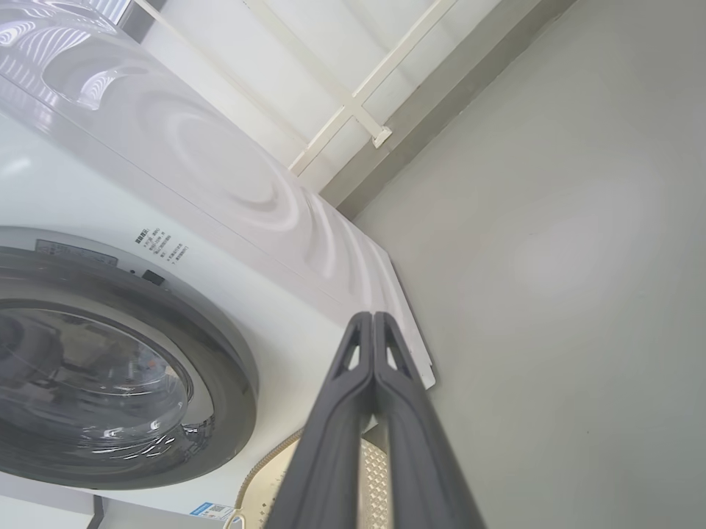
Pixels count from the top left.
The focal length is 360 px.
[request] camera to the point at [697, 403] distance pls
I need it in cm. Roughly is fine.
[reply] around 35cm
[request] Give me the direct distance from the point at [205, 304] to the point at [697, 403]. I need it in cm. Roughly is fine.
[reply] around 56cm
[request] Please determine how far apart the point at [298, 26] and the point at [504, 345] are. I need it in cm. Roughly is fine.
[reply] around 111cm
